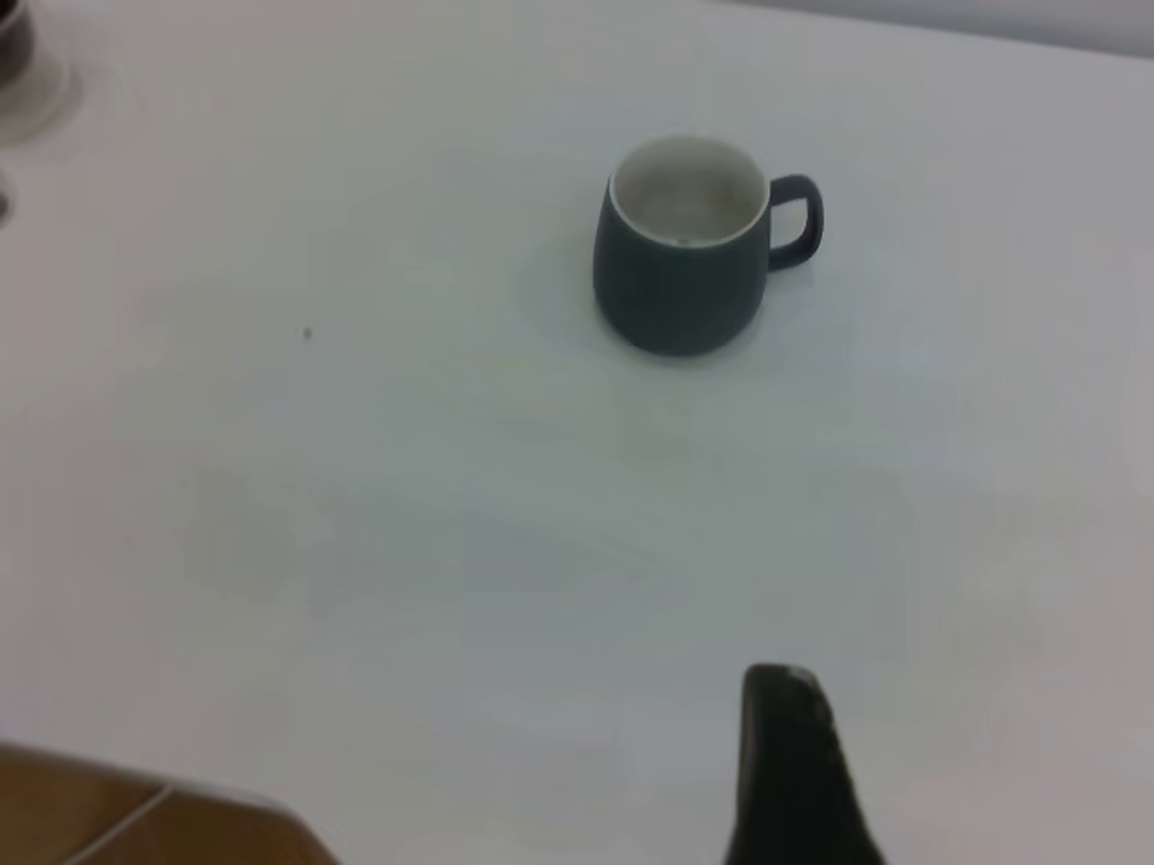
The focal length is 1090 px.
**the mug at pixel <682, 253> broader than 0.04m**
Yes.

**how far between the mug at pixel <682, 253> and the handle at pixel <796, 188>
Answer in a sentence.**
The handle at pixel <796, 188> lies at a distance from the mug at pixel <682, 253> of about 12.0cm.

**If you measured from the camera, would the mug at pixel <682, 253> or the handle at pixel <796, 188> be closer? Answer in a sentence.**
Weighing the mug at pixel <682, 253> against the handle at pixel <796, 188> for camera distance, the nearer is the mug.

